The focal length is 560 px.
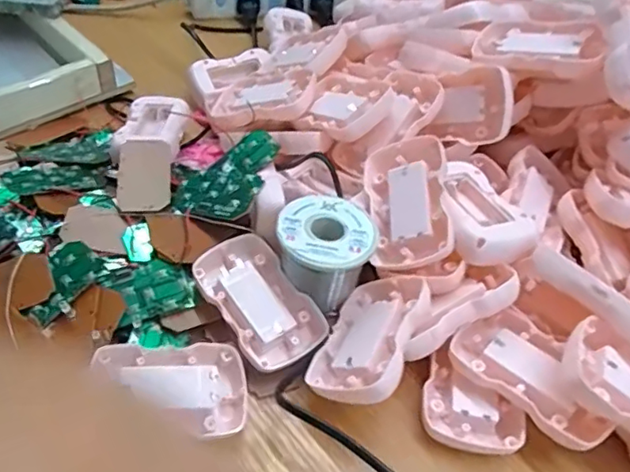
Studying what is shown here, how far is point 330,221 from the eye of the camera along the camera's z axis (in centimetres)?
36.0

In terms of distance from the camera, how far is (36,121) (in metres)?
0.499

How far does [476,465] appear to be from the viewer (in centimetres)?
32.7

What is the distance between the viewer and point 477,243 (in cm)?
35.3

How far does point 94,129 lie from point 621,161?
41.7 centimetres

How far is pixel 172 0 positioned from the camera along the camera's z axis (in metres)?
0.684

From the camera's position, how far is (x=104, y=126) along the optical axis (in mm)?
498

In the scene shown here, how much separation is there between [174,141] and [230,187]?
0.098 metres

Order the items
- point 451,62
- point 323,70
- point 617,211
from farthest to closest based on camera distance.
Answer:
point 323,70 → point 451,62 → point 617,211

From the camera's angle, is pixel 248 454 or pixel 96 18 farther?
pixel 96 18

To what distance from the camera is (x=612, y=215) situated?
397mm

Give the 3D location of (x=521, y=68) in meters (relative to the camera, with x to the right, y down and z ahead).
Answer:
(0.143, -0.118, 0.422)

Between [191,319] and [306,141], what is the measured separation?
16.5 cm

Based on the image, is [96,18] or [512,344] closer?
[512,344]

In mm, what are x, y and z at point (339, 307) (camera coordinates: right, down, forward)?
(14, 47, 373)

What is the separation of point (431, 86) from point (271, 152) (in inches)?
5.23

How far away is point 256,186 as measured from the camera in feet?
1.242

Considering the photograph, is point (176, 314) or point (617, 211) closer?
point (176, 314)

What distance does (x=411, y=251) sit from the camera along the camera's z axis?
36.7 cm

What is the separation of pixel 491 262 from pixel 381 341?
0.299 ft

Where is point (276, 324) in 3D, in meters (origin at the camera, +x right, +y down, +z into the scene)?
(-0.025, 0.055, 0.345)

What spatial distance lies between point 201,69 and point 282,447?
37.4 centimetres

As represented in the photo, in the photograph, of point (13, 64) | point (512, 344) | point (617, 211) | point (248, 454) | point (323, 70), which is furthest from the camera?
point (13, 64)
